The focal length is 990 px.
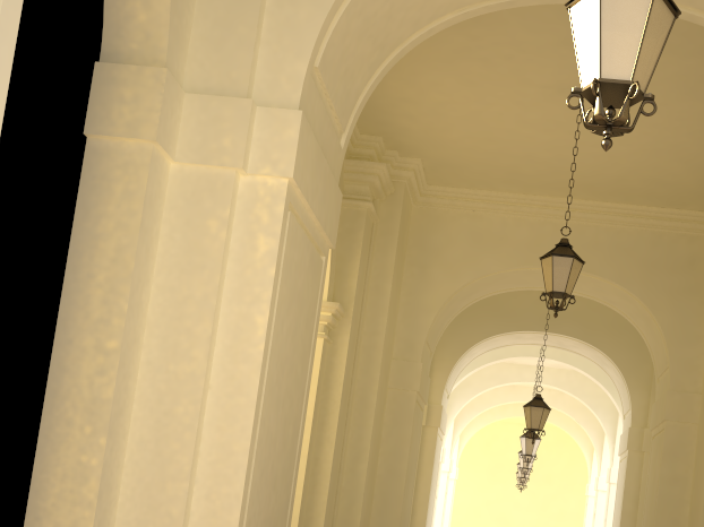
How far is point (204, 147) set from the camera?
20.5 feet

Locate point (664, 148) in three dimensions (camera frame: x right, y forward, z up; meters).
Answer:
(3.85, 12.39, 1.41)

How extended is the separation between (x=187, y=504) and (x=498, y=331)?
45.0 ft

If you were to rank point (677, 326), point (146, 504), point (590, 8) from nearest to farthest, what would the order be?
1. point (590, 8)
2. point (146, 504)
3. point (677, 326)

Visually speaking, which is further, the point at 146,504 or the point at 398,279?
the point at 398,279

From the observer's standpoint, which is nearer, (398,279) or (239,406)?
(239,406)

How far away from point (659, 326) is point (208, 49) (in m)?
9.53

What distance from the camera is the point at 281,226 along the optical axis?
6.18 metres

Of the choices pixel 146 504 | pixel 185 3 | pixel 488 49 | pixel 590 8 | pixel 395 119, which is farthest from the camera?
pixel 395 119

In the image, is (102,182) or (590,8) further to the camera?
(102,182)

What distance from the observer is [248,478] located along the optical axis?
5857 mm

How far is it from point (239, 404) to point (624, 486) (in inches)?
533

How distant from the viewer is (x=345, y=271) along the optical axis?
13116 mm

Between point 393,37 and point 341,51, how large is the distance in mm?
747

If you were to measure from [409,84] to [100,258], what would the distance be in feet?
21.9

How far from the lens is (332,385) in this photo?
1274 centimetres

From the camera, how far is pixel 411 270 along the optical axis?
14.8 m

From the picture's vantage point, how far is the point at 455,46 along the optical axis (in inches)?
427

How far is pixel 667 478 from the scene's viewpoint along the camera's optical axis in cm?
1342

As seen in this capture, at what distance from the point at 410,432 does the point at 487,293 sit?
2833 millimetres

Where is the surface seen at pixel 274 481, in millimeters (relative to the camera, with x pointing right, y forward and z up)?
(-520, 6480, -1430)

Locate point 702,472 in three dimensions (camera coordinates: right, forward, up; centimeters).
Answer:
(469, 1273, -274)

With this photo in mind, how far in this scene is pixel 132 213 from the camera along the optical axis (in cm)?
591
